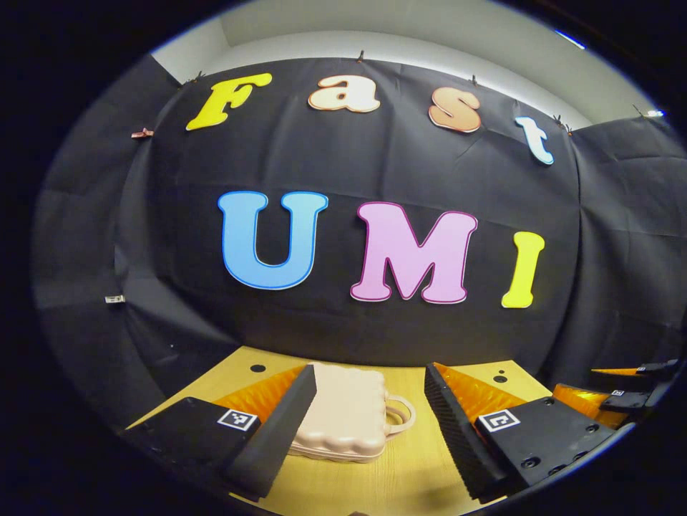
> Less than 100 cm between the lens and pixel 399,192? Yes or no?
Yes
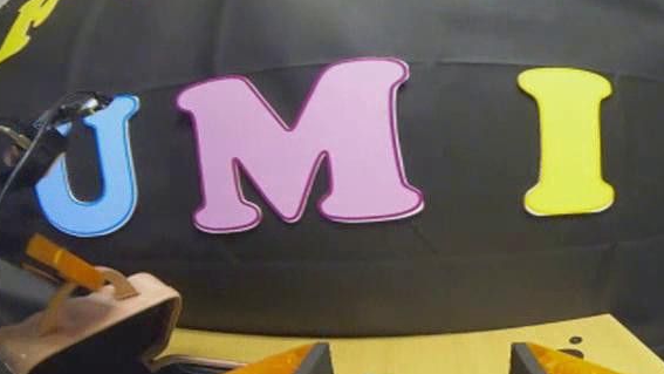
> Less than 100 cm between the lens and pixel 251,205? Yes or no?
Yes
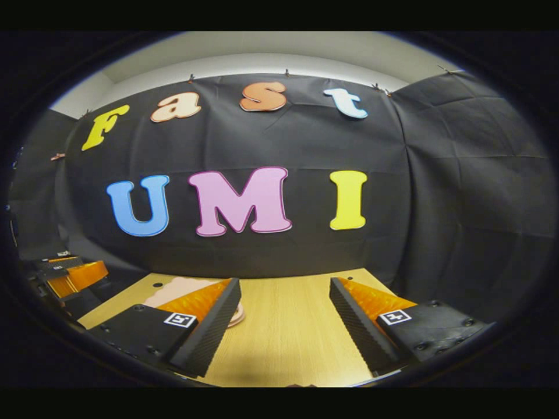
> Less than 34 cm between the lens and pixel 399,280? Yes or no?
No
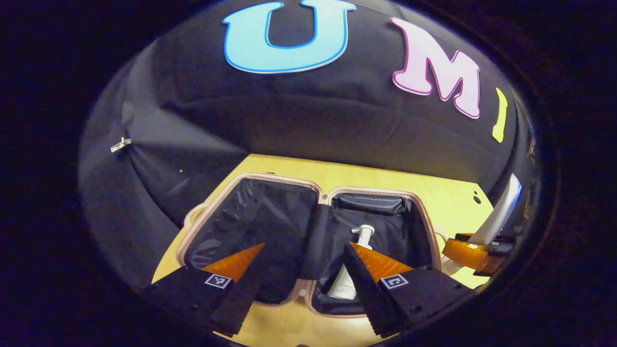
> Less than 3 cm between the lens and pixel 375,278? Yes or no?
No
